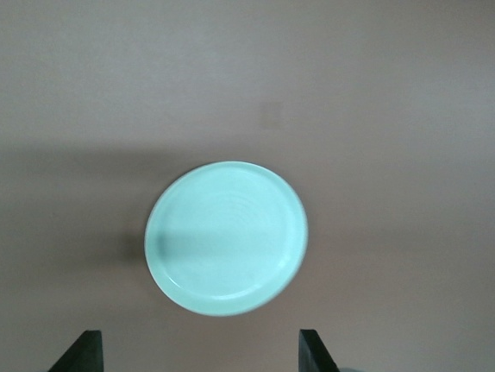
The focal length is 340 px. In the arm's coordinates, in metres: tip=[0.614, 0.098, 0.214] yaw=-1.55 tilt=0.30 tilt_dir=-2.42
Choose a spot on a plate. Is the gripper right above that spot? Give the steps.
Plate: pixel (225, 236)
Where the gripper would land: (172, 208)
Offset right in the image ≈ 0.058 m
Offset up in the image ≈ -0.040 m
Image right, in the arm's axes = (cos(yaw), sin(yaw)) = (cos(-1.55), sin(-1.55)) = (0.021, -1.000)
Image up, in the arm's axes = (-sin(yaw), cos(yaw)) = (1.000, 0.021)
Move = offset right × image right + offset up × image up = 0.058 × (0.021, -1.000) + (-0.040) × (1.000, 0.021) = (-0.039, -0.059) m
Target = tip + move = (0.614, 0.098) + (-0.039, -0.059) = (0.575, 0.039) m
Length of the move = √((-0.039)² + (-0.059)²) = 0.071 m
Lined up (within 0.02 m)? 0.071 ≥ 0.02, so no
